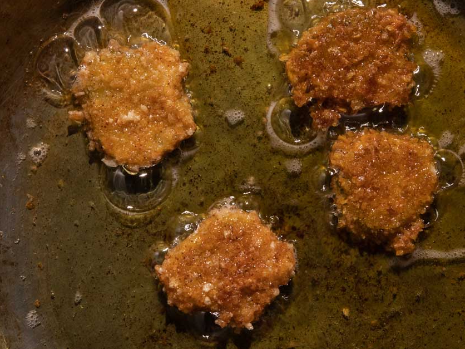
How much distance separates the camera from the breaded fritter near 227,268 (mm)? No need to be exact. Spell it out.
Three hundred twenty-one millimetres.
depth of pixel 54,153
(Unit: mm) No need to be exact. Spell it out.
Three hundred thirty-three millimetres.
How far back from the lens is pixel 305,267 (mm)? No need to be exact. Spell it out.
Three hundred thirty-four millimetres.
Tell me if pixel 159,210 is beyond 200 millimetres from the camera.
Yep.
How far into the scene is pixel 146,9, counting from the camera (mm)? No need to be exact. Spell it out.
Three hundred thirty-four millimetres.
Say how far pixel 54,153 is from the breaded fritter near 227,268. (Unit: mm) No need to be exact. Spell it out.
Eighty-three millimetres.
